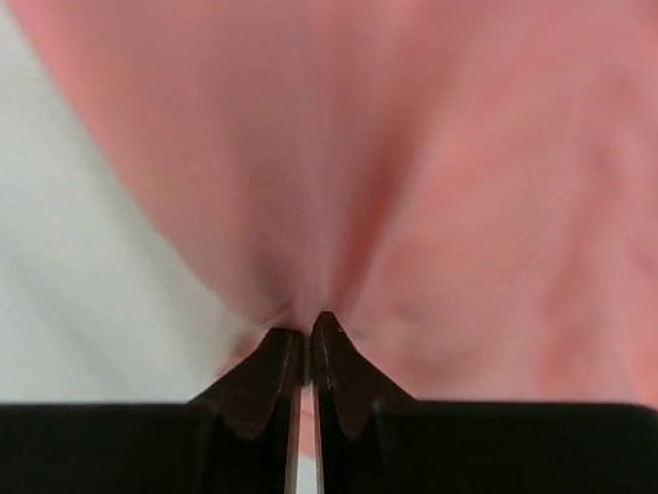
is the camera less than 27cm away from the spot at pixel 553,131 -> yes
How far is the spot at pixel 160,170 from me, looking through this camera (centimetres)? No need to be exact. Digits only. -> 13
Could you estimate how far the spot at pixel 382,243 is from the camera (centimetres)? No need to be exact. Digits only. -> 14
Tell me the distance between the spot at pixel 140,360 and the spot at pixel 160,170. In centimetres, please. No need to be exact. Digits only. -> 7
How far away does the spot at pixel 140,360 sit from the point where this was shot (centimetres)? No need to be exact. Digits only. -> 17
I'd like the distance from the camera to the spot at pixel 149,52. In centimetres, please. No need to be exact. Digits only. -> 11
